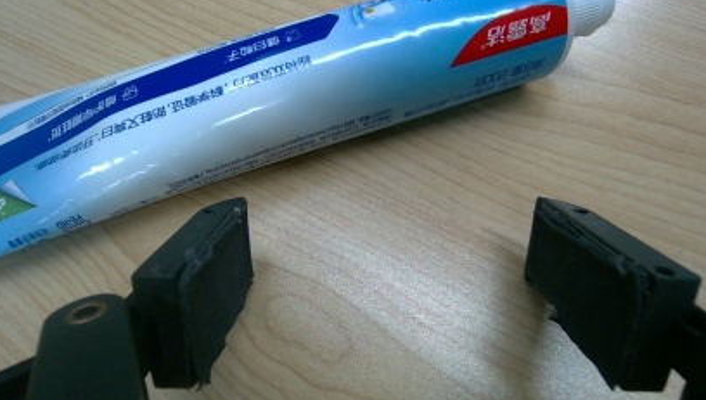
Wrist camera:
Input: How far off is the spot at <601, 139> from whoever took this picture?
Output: ~127 mm
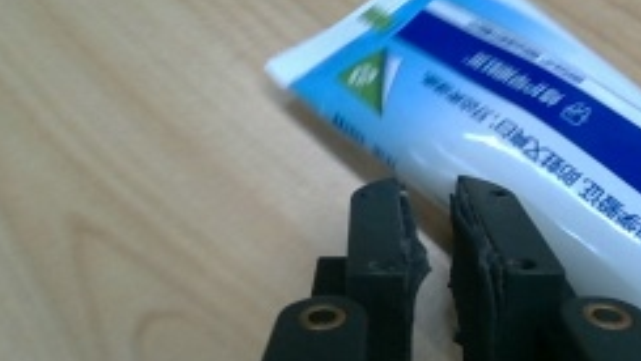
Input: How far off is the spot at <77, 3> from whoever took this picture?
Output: ~168 mm
